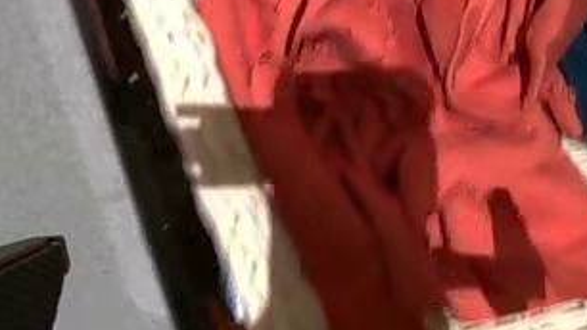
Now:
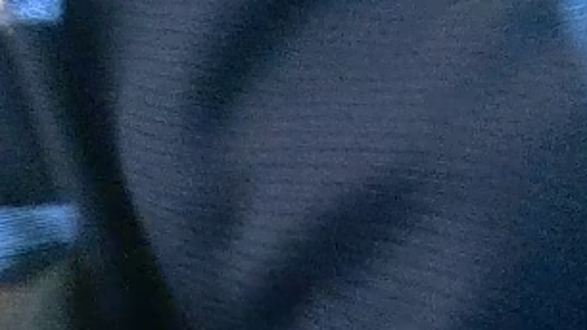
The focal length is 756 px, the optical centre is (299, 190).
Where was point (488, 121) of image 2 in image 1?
out of view
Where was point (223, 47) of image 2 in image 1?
out of view
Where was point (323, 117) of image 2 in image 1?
out of view
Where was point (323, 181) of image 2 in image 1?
out of view
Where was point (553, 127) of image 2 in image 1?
out of view
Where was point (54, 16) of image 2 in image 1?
out of view
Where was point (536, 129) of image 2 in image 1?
out of view
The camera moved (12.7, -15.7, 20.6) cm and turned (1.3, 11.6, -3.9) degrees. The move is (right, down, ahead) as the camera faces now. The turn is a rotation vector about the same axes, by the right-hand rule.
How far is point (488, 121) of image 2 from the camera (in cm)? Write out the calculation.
In image 1: out of view, so can't triangulate
Depth by eye: about 8.3 cm
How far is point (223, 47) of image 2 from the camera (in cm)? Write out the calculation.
In image 1: out of view, so can't triangulate
Depth by eye: about 9.2 cm
